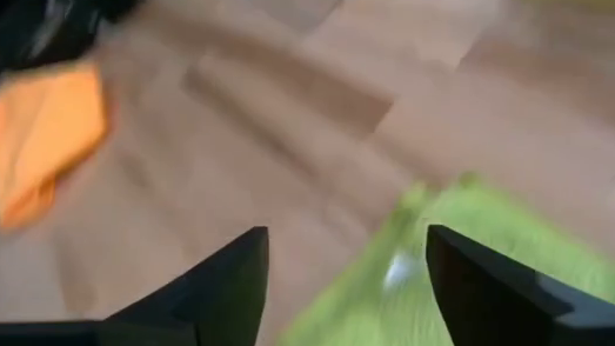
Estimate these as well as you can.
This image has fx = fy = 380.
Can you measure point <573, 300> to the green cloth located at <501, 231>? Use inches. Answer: The distance separating point <573, 300> and the green cloth located at <501, 231> is roughly 6.2 in.
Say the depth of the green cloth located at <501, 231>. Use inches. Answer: The distance from the camera to the green cloth located at <501, 231> is 8.2 in.
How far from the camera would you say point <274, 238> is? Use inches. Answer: The distance between the camera and point <274, 238> comes out to 10.5 in.
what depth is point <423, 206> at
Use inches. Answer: Point <423, 206> lies at roughly 9.2 in from the camera.
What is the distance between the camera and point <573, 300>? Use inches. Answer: Point <573, 300> lies at roughly 2.5 in from the camera.
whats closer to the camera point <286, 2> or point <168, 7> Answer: In the depth comparison of point <286, 2> and point <168, 7>, the closer one is point <286, 2>.
